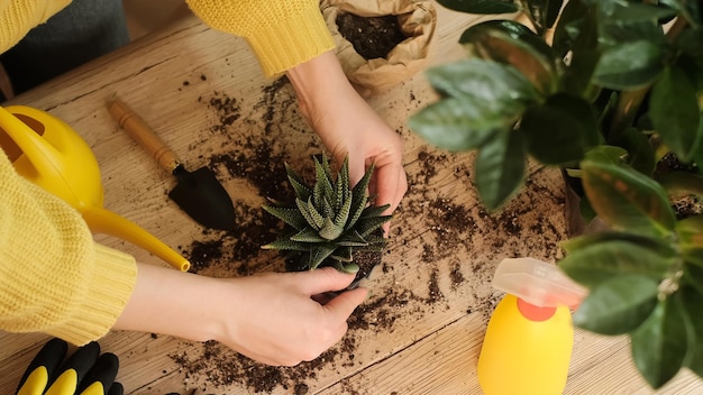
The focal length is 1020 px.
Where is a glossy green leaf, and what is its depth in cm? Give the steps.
Pixel: (484, 83)
Endpoints: (426, 73), (538, 94)
Size in the image = sqrt((538 - 426)^2 + (94 - 73)^2) = 114 px
Physical size ≈ 8.1 cm
Distance = focal length * physical size / size in the image = 1020 * 8.1 / 114 = 72.5 cm
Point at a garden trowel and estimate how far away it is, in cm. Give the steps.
Pixel: (189, 183)
Endpoints: (111, 102), (233, 228)
Size in the image = sqrt((233 - 111)^2 + (228 - 102)^2) = 175 px
Physical size ≈ 20.7 cm
Distance = focal length * physical size / size in the image = 1020 * 20.7 / 175 = 120.7 cm
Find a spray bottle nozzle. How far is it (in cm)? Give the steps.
Pixel: (537, 283)
Endpoints: (495, 271), (584, 296)
Size in the image = sqrt((584 - 495)^2 + (296 - 271)^2) = 92 px
Physical size ≈ 9.3 cm
Distance = focal length * physical size / size in the image = 1020 * 9.3 / 92 = 103.1 cm
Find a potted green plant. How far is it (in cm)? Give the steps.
Pixel: (330, 222)
Endpoints: (285, 168), (375, 265)
Size in the image = sqrt((375 - 285)^2 + (265 - 168)^2) = 132 px
Physical size ≈ 14.5 cm
Distance = focal length * physical size / size in the image = 1020 * 14.5 / 132 = 112.0 cm
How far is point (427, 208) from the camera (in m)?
1.22
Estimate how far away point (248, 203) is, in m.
1.22
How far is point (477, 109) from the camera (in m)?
0.72
